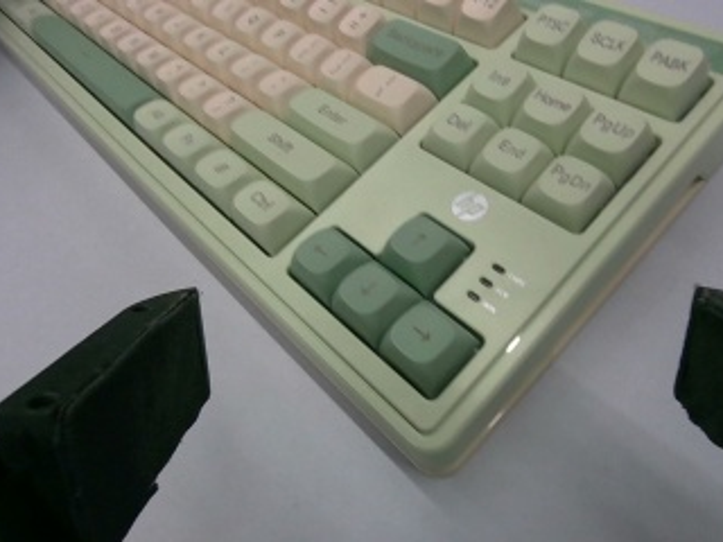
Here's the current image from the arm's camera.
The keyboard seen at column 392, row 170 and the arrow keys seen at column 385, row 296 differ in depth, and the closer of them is the arrow keys.
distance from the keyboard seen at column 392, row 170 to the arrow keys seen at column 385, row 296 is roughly 4.7 cm
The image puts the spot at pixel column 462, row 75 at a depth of 16.1 cm.
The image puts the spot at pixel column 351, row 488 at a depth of 12.7 cm.
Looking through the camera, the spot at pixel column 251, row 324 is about 16.1 cm away.
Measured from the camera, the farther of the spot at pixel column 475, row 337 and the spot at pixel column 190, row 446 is the spot at pixel column 190, row 446.
